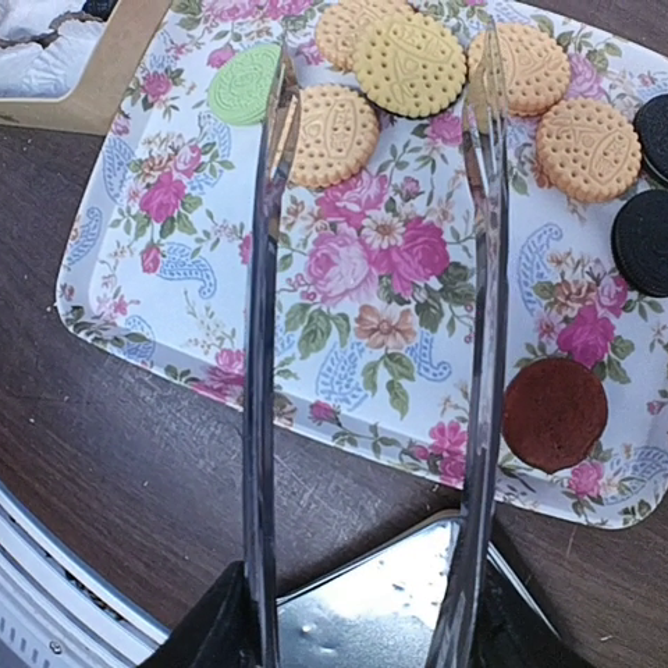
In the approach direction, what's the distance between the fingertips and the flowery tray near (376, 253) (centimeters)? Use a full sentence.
Ignoring sideways offset, the flowery tray near (376, 253) is ahead of the fingertips along the approach axis by 12.7 centimeters.
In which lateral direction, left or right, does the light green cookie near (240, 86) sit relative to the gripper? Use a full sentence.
In the photo, the light green cookie near (240, 86) is found to the left of the gripper.
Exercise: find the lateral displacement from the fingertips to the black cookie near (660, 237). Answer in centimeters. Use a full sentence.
To line the gripper up with the black cookie near (660, 237), it needs to move 12.5 centimeters to the right.
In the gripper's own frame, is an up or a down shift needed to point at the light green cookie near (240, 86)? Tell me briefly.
Move the gripper up.
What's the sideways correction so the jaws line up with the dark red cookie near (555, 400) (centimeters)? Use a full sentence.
The lateral offset of the dark red cookie near (555, 400) from the gripper fingertips is 7.4 centimeters to the right.
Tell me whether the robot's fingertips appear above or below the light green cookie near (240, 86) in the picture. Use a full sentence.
In the picture, the robot's fingertips are below the light green cookie near (240, 86).
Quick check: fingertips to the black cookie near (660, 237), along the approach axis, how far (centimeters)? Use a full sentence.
The approach-axis offset between the TCP and the black cookie near (660, 237) is 10.4 centimeters.
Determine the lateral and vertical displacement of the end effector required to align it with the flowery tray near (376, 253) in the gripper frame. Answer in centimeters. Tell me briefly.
Move 0.7 centimeters to the right and 3.8 centimeters up.
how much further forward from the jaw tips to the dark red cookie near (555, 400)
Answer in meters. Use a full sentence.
Only counting the approach direction, the dark red cookie near (555, 400) is forward of the fingertip plane by 0.079 meters.
